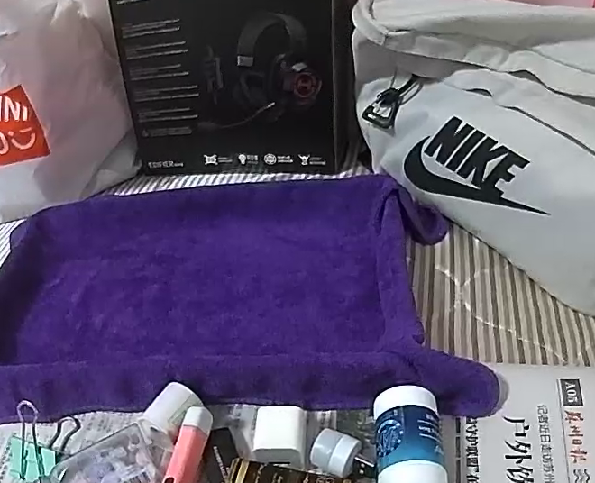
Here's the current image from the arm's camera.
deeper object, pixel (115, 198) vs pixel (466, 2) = pixel (115, 198)
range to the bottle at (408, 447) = 0.26 meters
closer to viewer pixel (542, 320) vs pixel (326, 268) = pixel (542, 320)
